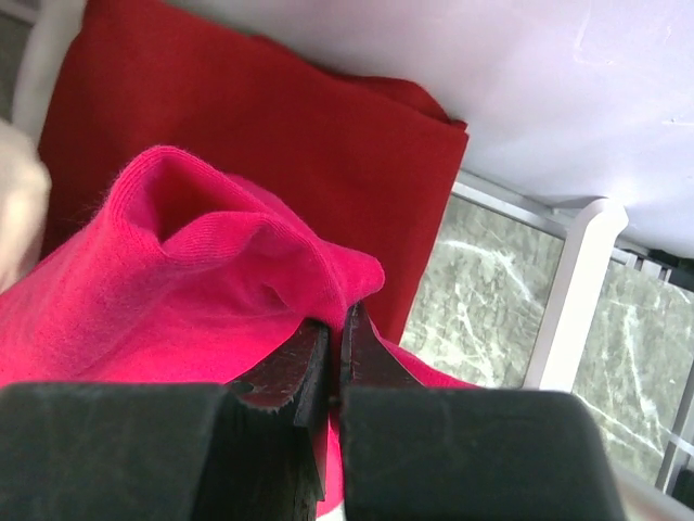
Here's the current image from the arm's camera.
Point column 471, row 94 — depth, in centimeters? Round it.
24 centimeters
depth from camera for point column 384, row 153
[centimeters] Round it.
24 centimeters
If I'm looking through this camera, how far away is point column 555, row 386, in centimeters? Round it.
33 centimeters
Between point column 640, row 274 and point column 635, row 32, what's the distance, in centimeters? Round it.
27 centimeters
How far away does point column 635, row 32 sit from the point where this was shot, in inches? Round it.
6 inches
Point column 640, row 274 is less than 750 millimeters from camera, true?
yes
